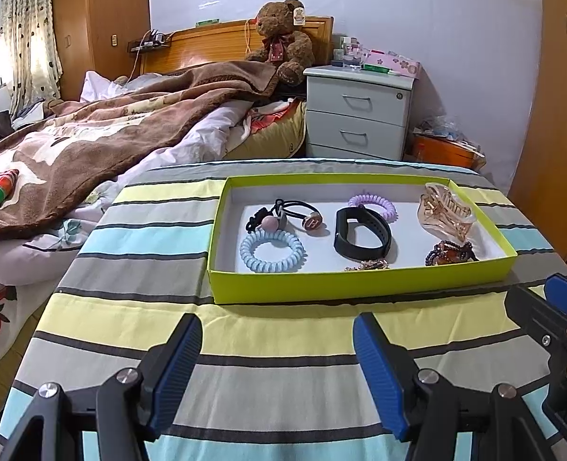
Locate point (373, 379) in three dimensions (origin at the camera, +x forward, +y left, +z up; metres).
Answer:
(0.085, -0.030, -0.049)

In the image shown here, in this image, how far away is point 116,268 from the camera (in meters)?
0.24

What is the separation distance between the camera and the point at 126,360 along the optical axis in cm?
16.7

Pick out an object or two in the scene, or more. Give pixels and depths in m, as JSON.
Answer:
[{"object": "black wristband", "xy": [361, 234], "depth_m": 0.279}, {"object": "striped worktop", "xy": [281, 343], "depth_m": 0.186}]

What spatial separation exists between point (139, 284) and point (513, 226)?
441 millimetres

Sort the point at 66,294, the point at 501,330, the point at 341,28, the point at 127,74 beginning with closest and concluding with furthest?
1. the point at 501,330
2. the point at 66,294
3. the point at 341,28
4. the point at 127,74

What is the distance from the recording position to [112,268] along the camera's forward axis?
0.787ft

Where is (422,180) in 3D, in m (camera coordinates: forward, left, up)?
(0.326, -0.170, 0.062)

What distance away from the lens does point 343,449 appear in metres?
0.13

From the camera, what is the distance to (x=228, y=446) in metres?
0.13

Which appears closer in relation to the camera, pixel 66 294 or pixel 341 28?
pixel 66 294

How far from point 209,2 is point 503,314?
2087mm

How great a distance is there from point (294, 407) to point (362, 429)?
0.04 m

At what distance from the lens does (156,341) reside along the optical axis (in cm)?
18.1

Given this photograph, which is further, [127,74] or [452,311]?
[127,74]

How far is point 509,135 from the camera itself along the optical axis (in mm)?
1062

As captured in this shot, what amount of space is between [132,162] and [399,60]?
113.1cm

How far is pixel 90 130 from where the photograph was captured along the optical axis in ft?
2.78
